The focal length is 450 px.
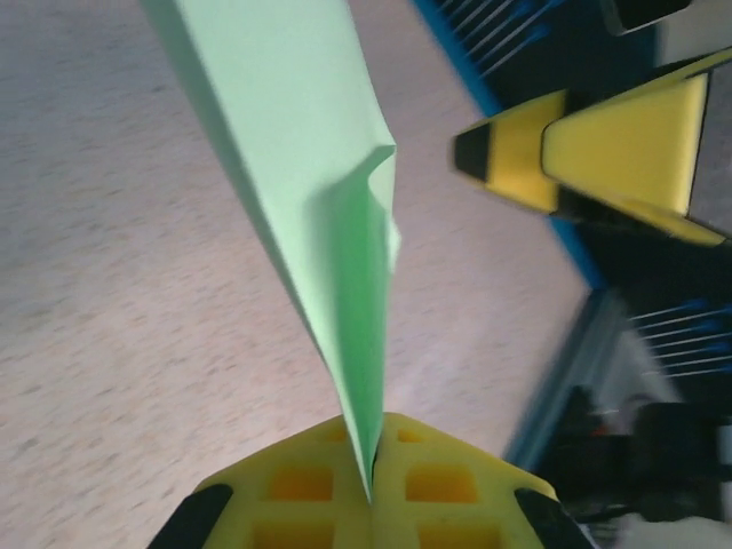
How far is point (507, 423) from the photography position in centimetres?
43.7

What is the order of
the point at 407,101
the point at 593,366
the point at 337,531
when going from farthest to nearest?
the point at 593,366 > the point at 407,101 > the point at 337,531

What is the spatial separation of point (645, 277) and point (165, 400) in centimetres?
64.5

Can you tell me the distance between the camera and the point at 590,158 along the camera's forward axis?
126mm

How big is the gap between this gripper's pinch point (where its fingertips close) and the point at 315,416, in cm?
23.6

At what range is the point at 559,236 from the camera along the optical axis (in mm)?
624

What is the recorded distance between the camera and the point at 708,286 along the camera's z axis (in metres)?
0.592

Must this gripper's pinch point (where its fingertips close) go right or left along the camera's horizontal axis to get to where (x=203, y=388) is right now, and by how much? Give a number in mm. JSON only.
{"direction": "left", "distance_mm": 103}

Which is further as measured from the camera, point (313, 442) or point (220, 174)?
point (220, 174)

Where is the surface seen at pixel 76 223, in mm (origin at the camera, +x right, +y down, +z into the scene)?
(-172, -30, 262)

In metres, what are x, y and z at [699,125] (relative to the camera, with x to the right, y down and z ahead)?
(0.086, -0.038, 0.113)

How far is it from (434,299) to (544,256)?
0.232m

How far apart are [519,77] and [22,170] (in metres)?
0.585

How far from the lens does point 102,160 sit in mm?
282

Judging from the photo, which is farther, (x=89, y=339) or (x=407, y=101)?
(x=407, y=101)

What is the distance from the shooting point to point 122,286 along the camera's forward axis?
0.875ft

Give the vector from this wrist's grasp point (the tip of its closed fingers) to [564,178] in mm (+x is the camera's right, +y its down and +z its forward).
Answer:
(58, -62, 38)

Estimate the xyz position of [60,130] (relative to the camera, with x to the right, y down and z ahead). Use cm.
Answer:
(-18.9, -8.8, 27.2)

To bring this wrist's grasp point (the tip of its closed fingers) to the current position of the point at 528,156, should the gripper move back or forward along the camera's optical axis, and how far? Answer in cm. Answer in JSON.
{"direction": "forward", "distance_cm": 11.5}

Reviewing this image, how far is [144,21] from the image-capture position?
33.1 centimetres

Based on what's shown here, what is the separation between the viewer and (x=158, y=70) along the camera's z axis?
0.326m

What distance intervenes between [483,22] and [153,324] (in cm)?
58.3

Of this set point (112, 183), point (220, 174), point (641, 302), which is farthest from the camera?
point (641, 302)

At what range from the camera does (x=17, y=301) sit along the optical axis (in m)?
0.234

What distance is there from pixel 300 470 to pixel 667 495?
0.407m

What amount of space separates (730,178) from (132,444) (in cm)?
28.6

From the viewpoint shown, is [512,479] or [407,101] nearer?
[512,479]
